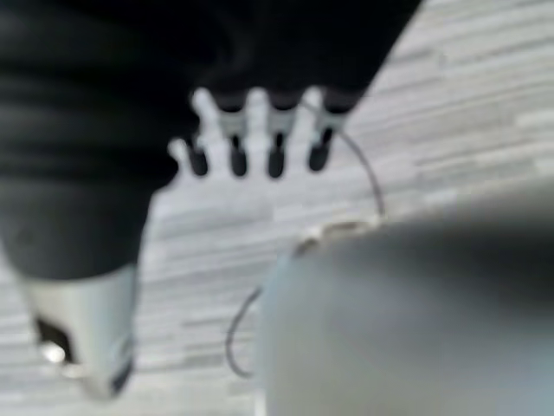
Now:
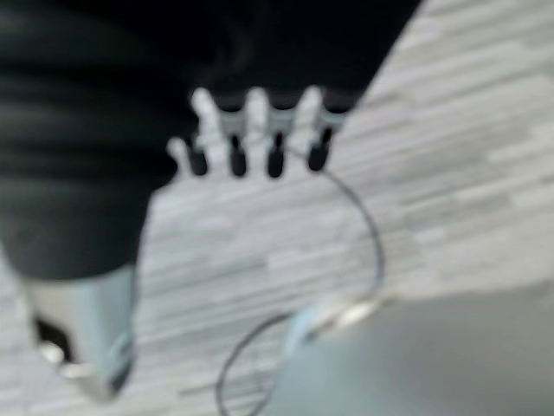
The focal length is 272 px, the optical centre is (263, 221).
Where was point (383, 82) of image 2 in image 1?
[413, 38]
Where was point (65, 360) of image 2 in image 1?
on the gripper
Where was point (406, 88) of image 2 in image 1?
[437, 44]
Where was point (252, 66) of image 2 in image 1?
on the gripper
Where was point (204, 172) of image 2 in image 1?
on the gripper
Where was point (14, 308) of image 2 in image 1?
hidden
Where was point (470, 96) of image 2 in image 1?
[506, 55]
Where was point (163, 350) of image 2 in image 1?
[172, 286]
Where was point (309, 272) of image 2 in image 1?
[313, 226]
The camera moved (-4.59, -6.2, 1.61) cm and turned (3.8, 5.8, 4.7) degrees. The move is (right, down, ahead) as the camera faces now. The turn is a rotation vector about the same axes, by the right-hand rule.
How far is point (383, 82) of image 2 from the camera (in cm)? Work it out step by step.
Match in image 1: (413, 38)
Lens distortion: small
Corrected for the turn = (413, 38) rotated by (-3.8, -5.8, -4.7) degrees = (361, 61)
Disparity in x = 361 - 383 = -22 px
Pixels from centre = 361 - 263 = 98 px
Depth = (focal length * move right - pixels from centre * move ahead) / disparity = (272 * (-4.59) - 98 * 1.61) / (-22) = (-1248.48 - 157.78) / (-22) = -1406.26 / (-22) = 63.9 cm
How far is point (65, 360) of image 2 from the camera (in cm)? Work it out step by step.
Match in image 1: it moves with the camera, so can't triangulate
Depth by eye: about 14.8 cm
